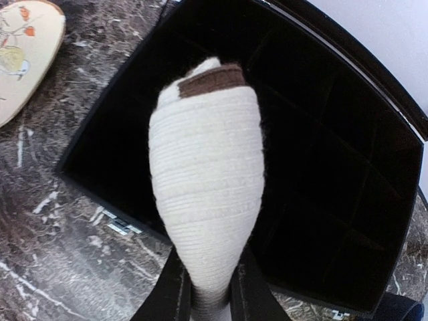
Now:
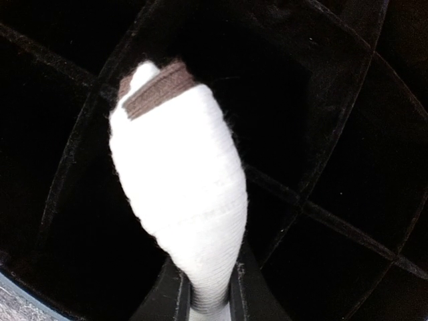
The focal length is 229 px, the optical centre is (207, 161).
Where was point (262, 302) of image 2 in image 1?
on the gripper
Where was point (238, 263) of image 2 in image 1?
on the gripper
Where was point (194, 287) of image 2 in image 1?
on the gripper
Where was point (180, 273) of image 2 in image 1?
on the gripper
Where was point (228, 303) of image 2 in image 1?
on the gripper
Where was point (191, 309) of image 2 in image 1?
on the gripper
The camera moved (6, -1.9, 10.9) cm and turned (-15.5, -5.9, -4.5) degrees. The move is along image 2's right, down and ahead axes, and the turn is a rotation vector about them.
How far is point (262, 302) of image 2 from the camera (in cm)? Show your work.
Match in image 1: it moves with the camera, so can't triangulate
Estimated depth ≈ 4.4 cm
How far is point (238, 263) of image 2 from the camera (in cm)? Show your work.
Match in image 1: it moves with the camera, so can't triangulate
Estimated depth ≈ 5.8 cm
